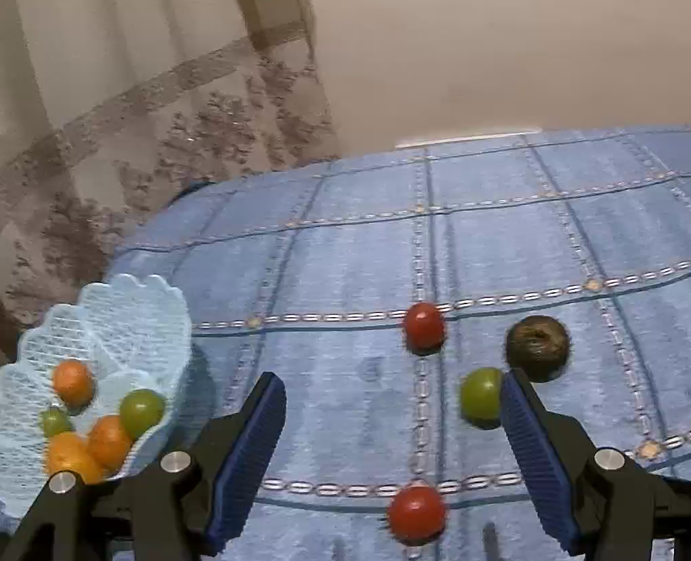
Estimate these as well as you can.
Of pixel (397, 70) and pixel (313, 553), is the latter farther from the camera? Reply YES or NO.
=> NO
How far does the camera sit from pixel (441, 110)?
=> 1022 millimeters
Could you check which is nearer to the camera, pixel (491, 196) or pixel (582, 364)?
=> pixel (582, 364)
Find which of pixel (279, 513) and pixel (525, 71) lies farther from the camera.
=> pixel (525, 71)
Tell me the distance between pixel (525, 71) and pixel (582, 364).
=> 952 millimeters
